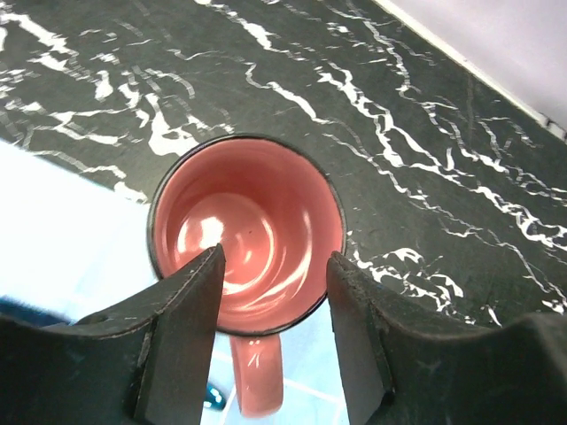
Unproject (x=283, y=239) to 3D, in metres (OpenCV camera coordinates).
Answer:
(0.003, 0.013, 0.188)

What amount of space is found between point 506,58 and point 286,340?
0.386 metres

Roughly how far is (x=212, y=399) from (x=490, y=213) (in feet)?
0.992

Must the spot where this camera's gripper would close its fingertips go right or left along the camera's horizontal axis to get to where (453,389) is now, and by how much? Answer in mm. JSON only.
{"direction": "right", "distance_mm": 27}

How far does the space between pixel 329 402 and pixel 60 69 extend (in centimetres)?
31.7

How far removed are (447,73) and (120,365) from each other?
39.7cm

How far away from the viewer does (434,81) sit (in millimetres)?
347

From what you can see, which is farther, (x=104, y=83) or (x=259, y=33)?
(x=259, y=33)

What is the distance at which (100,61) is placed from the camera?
0.847 feet

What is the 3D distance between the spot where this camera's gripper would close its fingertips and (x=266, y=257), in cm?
4.0

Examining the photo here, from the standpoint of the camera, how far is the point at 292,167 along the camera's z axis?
0.170m

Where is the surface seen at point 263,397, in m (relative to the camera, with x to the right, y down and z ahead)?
(-0.006, 0.080, 0.152)

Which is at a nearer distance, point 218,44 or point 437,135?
point 218,44

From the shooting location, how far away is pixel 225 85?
283 mm

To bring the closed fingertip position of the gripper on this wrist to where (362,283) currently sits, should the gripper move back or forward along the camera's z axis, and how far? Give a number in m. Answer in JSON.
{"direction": "back", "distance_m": 0.045}

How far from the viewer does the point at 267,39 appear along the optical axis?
301 millimetres

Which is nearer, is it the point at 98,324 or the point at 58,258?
the point at 98,324

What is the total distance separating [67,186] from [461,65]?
38.5cm

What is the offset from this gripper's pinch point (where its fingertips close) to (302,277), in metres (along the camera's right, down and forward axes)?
(0.014, 0.012, 0.021)

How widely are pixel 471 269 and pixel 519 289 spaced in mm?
59

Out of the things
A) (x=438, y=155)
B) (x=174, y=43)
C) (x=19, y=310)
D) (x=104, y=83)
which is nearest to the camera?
(x=19, y=310)

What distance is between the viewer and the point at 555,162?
376 mm

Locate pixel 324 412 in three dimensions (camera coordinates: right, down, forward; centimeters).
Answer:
(3.6, 14.9, 26.1)

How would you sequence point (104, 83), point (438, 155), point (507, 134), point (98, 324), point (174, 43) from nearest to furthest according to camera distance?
point (98, 324)
point (104, 83)
point (174, 43)
point (438, 155)
point (507, 134)

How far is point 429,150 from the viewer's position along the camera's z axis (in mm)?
330

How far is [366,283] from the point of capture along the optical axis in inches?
4.11

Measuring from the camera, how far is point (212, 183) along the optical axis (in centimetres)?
17.5
